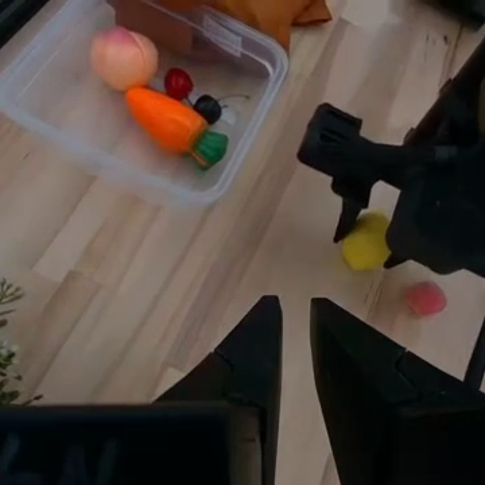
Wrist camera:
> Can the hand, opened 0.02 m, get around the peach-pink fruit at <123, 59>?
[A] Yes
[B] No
B
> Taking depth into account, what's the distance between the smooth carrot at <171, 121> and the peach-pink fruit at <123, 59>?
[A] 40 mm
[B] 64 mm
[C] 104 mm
B
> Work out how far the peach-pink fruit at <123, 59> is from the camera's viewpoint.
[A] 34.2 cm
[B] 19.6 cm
A
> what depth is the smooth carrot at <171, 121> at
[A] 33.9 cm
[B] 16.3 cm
A
